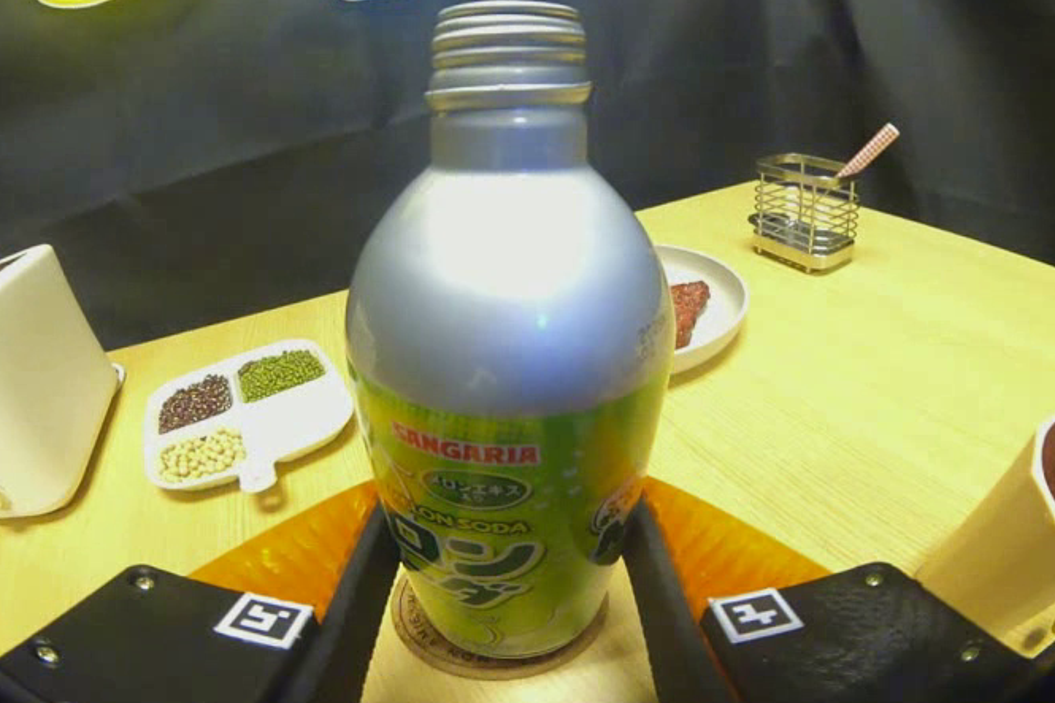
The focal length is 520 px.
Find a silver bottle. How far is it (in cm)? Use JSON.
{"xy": [506, 294], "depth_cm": 7.5}
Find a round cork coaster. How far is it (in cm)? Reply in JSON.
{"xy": [443, 656], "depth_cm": 13.2}
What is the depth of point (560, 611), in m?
0.112
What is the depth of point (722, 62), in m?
0.703
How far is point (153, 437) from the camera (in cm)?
26.0
